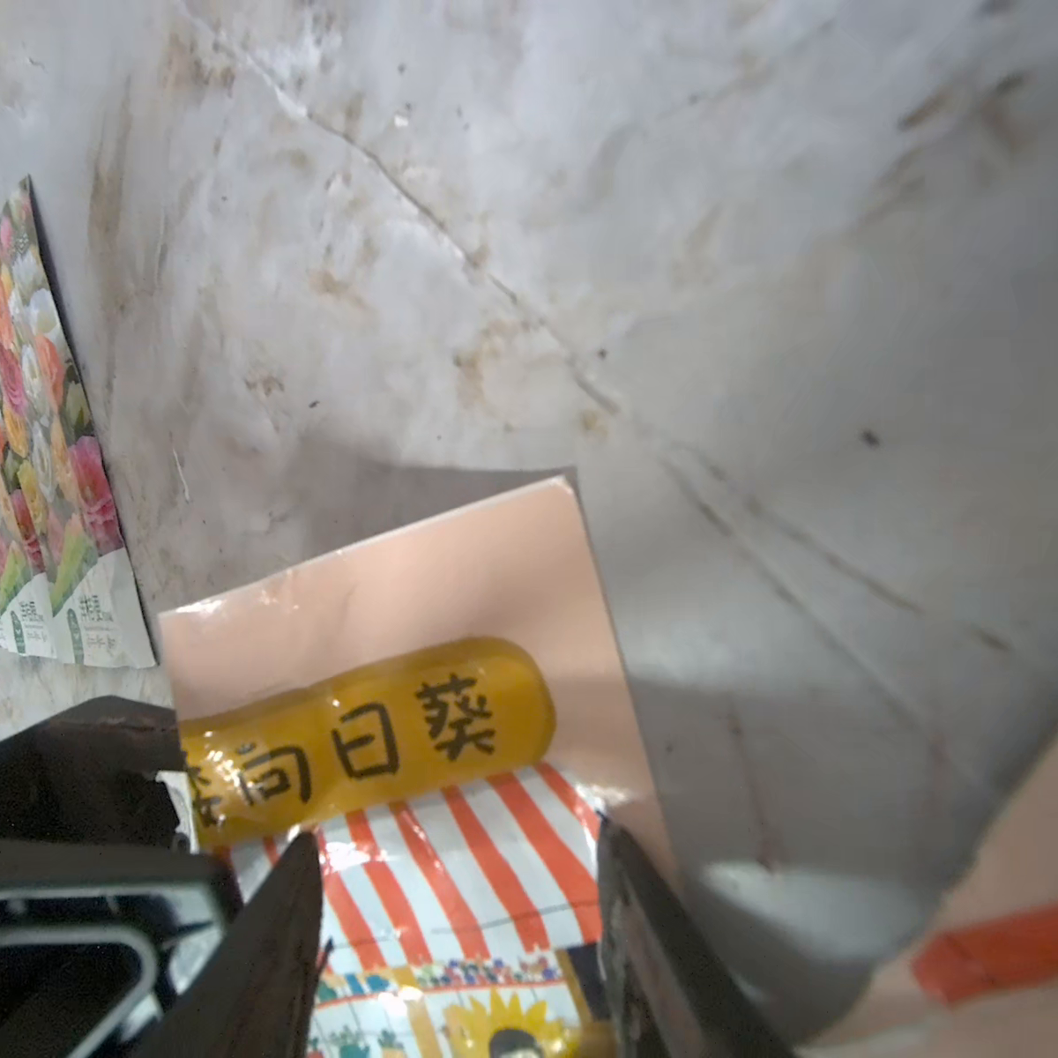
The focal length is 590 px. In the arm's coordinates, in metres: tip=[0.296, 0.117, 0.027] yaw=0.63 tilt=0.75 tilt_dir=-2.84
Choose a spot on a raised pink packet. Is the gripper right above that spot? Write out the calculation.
Raised pink packet: pixel (404, 640)
Going straight down, the gripper lands at: (480, 849)
Offset right in the picture ~ -0.014 m
Offset up in the picture ~ 0.031 m
Picture right, in the arm's axes = (cos(yaw), sin(yaw)) = (cos(0.63), sin(0.63)) = (0.808, 0.589)
Picture up, in the arm's axes = (-sin(yaw), cos(yaw)) = (-0.589, 0.808)
Move = offset right * picture right + offset up * picture up = -0.014 * (0.808, 0.589) + 0.031 * (-0.589, 0.808) = (-0.030, 0.017) m
Goal = tip + move = (0.296, 0.117) + (-0.030, 0.017) = (0.266, 0.134) m
Length of the move = sqrt((-0.030)**2 + 0.017**2) = 0.034 m
Lined up (within 0.02 m)? 0.034 >= 0.02, so no
